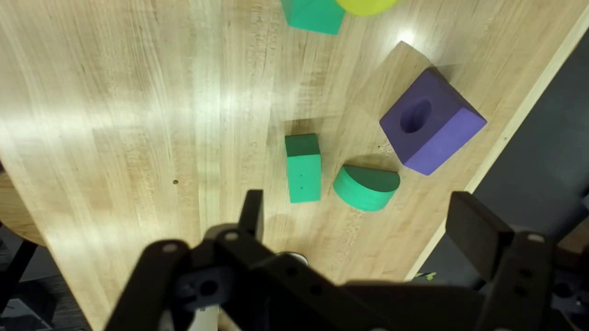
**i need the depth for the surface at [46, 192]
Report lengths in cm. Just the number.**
39.7

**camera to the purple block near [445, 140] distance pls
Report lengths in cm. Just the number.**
31.3

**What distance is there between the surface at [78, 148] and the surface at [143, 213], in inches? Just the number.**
4.6

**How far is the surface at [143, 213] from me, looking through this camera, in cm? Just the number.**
43.8

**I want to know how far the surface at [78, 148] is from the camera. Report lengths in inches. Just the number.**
14.2

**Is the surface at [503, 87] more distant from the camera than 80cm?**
Nope.

